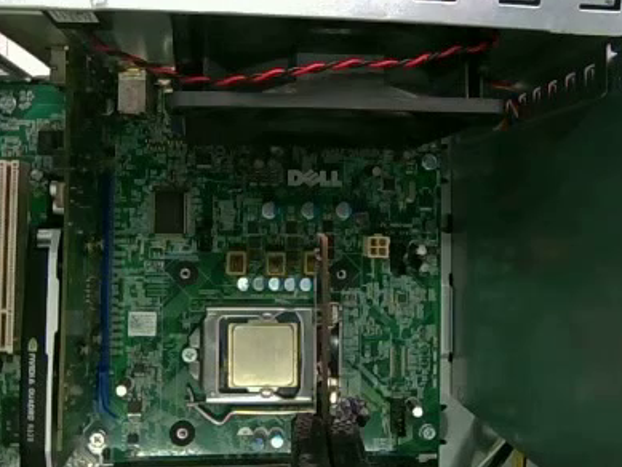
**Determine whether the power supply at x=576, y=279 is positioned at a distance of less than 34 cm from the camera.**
yes

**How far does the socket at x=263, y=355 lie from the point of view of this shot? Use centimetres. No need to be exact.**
30 cm from the camera.

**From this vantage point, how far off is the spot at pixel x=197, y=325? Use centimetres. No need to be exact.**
30 cm from the camera.

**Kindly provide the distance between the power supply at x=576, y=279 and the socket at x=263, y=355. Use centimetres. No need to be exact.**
Estimated: 15 cm.

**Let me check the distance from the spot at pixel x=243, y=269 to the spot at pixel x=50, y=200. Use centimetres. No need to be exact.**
My estimate is 9 cm.

